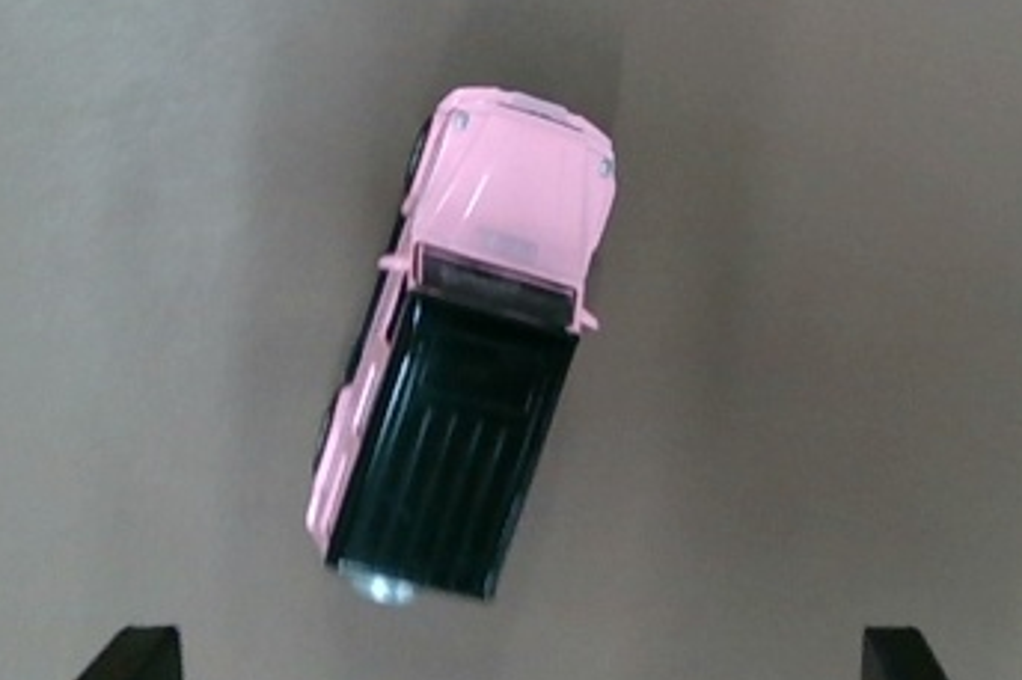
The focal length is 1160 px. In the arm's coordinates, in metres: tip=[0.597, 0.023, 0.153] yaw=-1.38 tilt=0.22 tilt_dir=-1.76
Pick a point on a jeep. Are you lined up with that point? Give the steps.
Jeep: pixel (464, 390)
Where the gripper would land: (455, 397)
Error right in the image: about 0.002 m
Error up in the image: about 0.002 m
Image right, in the arm's axes = (cos(yaw), sin(yaw)) = (cos(-1.38), sin(-1.38)) = (0.190, -0.982)
Image up, in the arm's axes = (-sin(yaw), cos(yaw)) = (0.982, 0.190)
Move = error right * image right + error up * image up = 0.002 * (0.190, -0.982) + 0.002 * (0.982, 0.190) = (0.002, -0.002) m
New position = tip + move = (0.597, 0.023) + (0.002, -0.002) = (0.599, 0.021) m
Length of the move = sqrt(0.002^2 + (-0.002)^2) = 0.003 m
Lined up (within 0.02 m)? 0.003 < 0.02, so yes
